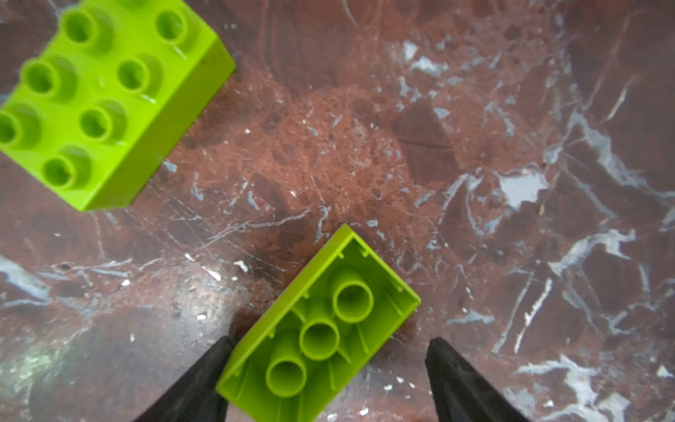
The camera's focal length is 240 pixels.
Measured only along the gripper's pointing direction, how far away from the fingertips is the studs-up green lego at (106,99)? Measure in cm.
1.3 cm
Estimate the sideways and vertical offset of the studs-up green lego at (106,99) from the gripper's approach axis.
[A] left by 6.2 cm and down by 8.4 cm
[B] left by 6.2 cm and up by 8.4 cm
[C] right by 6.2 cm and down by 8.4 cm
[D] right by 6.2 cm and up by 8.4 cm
[B]
